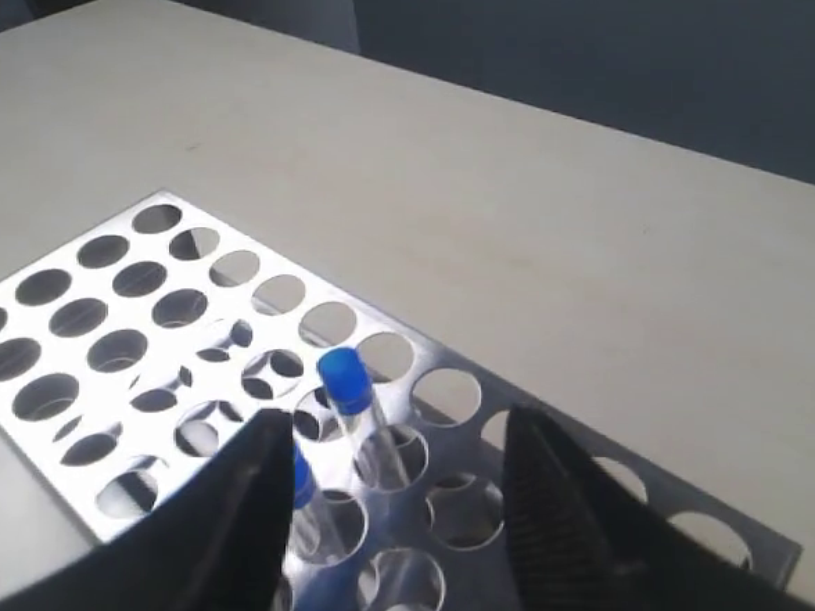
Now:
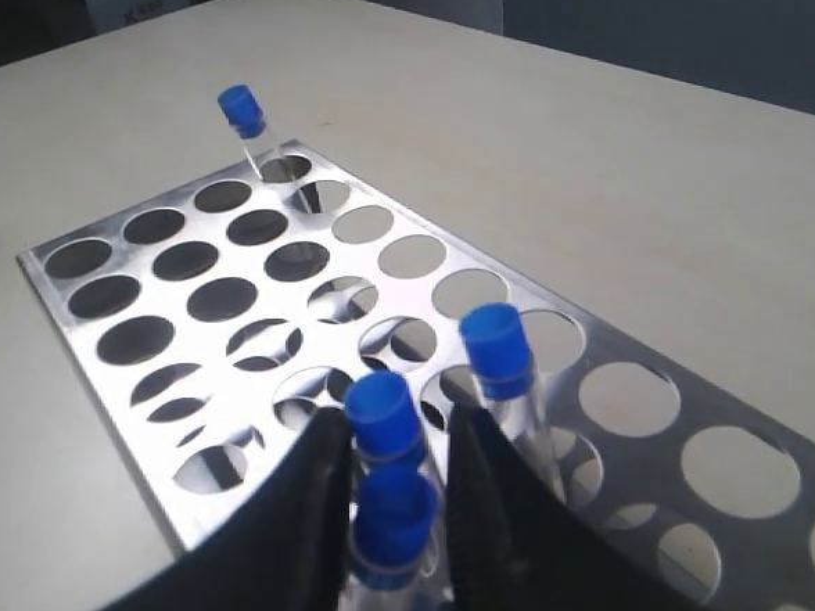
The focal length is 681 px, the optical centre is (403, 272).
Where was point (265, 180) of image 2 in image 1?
[140, 231]
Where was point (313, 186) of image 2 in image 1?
[186, 234]
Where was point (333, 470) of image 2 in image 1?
on the gripper
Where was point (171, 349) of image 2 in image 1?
[77, 400]
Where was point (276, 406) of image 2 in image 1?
[177, 434]
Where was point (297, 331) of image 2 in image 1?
[187, 369]
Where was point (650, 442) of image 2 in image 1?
[461, 428]
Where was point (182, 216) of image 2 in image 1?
[67, 274]
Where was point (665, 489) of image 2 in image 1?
[470, 461]
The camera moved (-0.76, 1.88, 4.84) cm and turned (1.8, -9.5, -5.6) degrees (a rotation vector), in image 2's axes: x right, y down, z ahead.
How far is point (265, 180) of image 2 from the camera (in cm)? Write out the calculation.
Match in image 1: (140, 231)
Lens distortion: small
Without the rotation = (140, 231) rotated by (-1.8, 9.5, 5.6) degrees = (267, 235)
Shift in y = 235 - 180 = 55 px
Pixels from centre = 235 - 272 = -37 px
Depth = (focal length * move down - pixels from centre * move ahead) / shift = (681 * 1.88 - (-37) * 4.84) / 55 = (1280.28 - (-179.08)) / 55 = 1459.36 / 55 = 26.5 cm
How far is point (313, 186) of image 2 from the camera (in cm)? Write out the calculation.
Match in image 1: (186, 234)
Lens distortion: small
Without the rotation = (186, 234) rotated by (-1.8, 9.5, 5.6) degrees = (309, 242)
Shift in y = 242 - 186 = 56 px
Pixels from centre = 242 - 272 = -30 px
Depth = (focal length * move down - pixels from centre * move ahead) / shift = (681 * 1.88 - (-30) * 4.84) / 56 = (1280.28 - (-145.2)) / 56 = 1425.48 / 56 = 25.5 cm
